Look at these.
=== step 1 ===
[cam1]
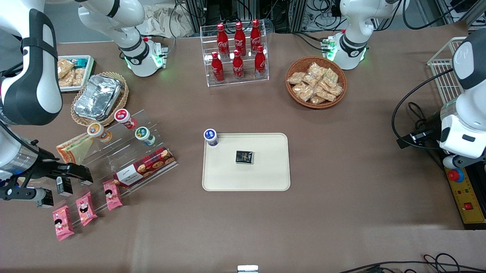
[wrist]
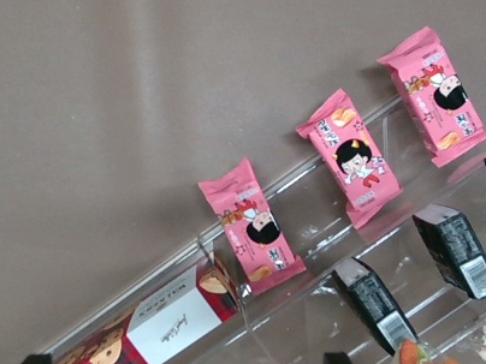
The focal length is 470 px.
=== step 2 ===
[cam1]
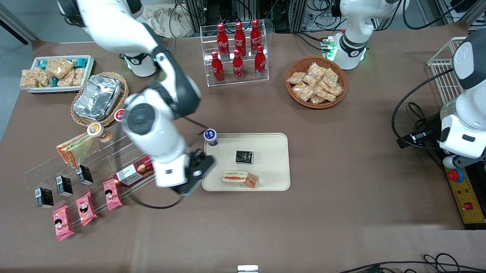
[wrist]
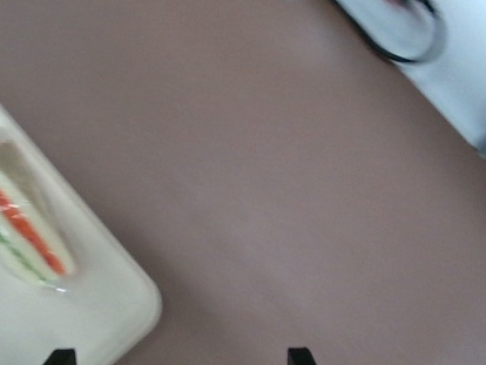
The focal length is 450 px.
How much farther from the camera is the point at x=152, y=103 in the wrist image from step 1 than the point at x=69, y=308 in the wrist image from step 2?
73 mm
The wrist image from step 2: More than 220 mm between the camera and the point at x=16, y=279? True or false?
true
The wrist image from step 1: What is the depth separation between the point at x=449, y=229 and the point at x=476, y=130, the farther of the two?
80 mm
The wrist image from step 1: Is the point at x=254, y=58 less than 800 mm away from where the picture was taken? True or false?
true
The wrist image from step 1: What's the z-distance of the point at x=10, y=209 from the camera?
486 mm
